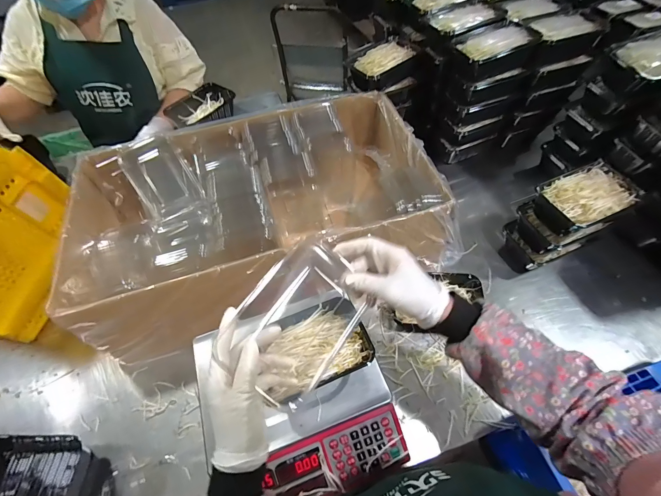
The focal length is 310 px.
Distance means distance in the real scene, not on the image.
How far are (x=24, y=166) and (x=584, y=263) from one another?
1.215 metres

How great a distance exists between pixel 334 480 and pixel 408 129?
27.30 inches

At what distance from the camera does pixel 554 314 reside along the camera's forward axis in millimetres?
693

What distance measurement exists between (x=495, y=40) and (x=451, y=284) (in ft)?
1.908

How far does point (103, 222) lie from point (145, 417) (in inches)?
17.33

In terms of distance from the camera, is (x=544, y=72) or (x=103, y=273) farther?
(x=544, y=72)

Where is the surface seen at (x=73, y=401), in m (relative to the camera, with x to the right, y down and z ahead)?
(-0.503, 0.302, 0.614)

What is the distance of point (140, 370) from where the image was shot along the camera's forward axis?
0.635 meters

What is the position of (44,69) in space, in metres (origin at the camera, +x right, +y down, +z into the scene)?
(-0.844, -0.528, 0.928)

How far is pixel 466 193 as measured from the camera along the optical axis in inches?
36.90

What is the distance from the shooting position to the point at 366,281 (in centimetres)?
37.2

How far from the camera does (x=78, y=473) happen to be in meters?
0.530

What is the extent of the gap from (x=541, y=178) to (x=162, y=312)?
0.982m

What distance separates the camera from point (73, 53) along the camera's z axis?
0.909m

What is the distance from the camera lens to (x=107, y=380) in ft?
2.083

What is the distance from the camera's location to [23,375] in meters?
0.658

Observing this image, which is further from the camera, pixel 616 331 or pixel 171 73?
pixel 171 73

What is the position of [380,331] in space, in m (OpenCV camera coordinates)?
(0.108, 0.178, 0.670)

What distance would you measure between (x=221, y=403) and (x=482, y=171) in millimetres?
977

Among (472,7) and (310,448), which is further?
(472,7)

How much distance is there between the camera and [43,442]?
0.460 m

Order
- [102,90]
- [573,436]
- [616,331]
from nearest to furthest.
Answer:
[573,436] → [616,331] → [102,90]

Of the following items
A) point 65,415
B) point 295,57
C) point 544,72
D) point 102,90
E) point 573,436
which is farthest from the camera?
point 295,57
